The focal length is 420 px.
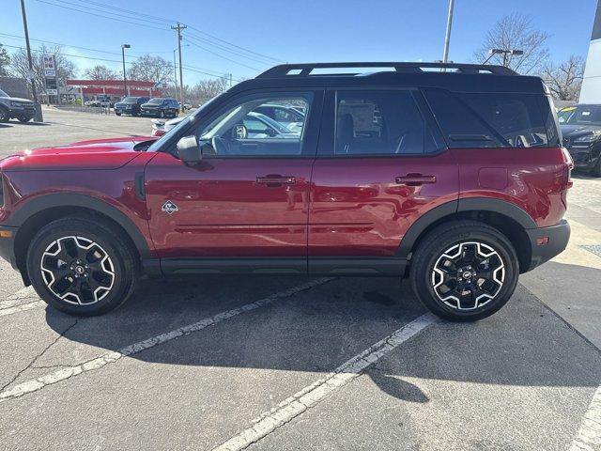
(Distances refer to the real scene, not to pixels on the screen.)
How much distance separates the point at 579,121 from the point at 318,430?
12306mm

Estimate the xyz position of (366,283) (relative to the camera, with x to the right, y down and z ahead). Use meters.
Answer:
(0.64, 0.56, 4.06)

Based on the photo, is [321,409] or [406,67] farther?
[406,67]

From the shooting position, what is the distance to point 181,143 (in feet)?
9.48

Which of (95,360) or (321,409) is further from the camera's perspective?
(95,360)

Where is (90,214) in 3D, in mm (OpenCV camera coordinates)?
(-1591, -82, 3180)

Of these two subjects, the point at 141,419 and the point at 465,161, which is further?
the point at 465,161

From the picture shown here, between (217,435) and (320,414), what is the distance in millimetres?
563

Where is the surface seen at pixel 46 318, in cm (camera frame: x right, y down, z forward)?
(-200, 73, 330)

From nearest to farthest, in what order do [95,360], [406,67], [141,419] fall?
[141,419]
[95,360]
[406,67]

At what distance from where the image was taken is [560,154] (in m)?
3.13

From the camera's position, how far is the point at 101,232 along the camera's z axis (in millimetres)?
3104

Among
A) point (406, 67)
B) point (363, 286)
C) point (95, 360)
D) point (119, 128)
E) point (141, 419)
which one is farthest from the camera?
point (119, 128)

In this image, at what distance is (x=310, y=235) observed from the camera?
10.3 ft

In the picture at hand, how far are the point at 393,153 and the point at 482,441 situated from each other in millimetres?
1902

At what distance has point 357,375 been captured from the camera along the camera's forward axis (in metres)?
2.66

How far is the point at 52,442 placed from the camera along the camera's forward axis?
6.89ft

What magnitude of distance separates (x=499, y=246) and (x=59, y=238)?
328 centimetres

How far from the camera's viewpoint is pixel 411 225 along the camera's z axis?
313 centimetres

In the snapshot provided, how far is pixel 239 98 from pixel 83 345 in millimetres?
2097

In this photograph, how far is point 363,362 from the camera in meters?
2.80

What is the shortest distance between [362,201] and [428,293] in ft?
2.97

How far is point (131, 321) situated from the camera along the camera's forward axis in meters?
3.29
